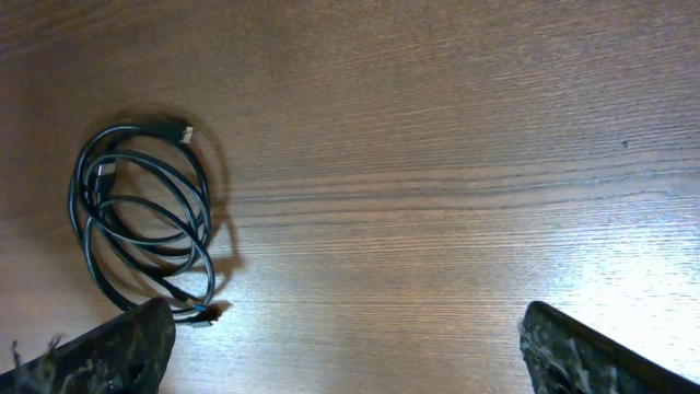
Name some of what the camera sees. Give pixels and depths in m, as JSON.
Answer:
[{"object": "coil", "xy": [74, 203], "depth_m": 0.311}]

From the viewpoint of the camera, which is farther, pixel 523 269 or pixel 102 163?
pixel 102 163

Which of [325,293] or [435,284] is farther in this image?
[325,293]

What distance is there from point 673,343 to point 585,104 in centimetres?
16.7

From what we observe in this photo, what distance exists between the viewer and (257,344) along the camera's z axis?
319 millimetres

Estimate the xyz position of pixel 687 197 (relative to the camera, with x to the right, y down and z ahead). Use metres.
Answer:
(0.195, 0.001, 0.201)

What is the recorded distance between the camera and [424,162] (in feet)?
0.764

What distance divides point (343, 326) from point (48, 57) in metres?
0.323

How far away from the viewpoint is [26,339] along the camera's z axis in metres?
0.408

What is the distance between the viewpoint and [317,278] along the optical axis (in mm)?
281

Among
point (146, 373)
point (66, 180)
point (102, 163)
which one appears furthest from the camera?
point (66, 180)

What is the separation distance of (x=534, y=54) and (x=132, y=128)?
11.16 inches

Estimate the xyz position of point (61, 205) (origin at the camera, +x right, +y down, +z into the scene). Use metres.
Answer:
(-0.267, 0.009, 0.329)

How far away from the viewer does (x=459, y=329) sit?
0.263 metres

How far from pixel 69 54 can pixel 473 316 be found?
1.214 feet

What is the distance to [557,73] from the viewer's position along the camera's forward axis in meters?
0.199

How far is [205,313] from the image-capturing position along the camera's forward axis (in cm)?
32.4

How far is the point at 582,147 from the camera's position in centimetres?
20.7
